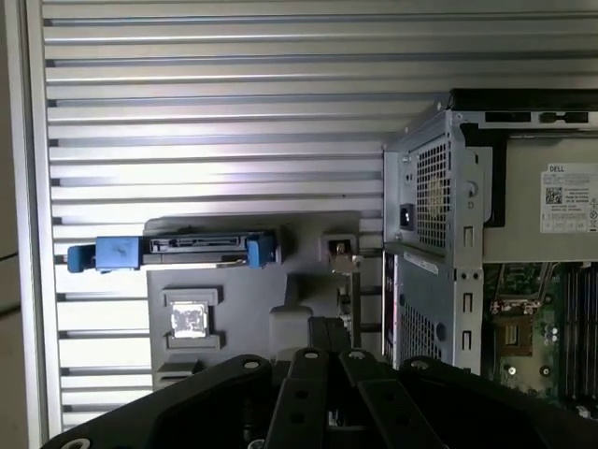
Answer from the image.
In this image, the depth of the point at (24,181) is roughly 14.6 in.
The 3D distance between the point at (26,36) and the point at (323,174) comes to 13.1 in.
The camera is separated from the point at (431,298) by 9.6 in.
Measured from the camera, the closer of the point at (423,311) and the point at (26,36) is the point at (423,311).
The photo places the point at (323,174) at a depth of 14.8 in.
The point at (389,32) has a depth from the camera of 14.5 in.
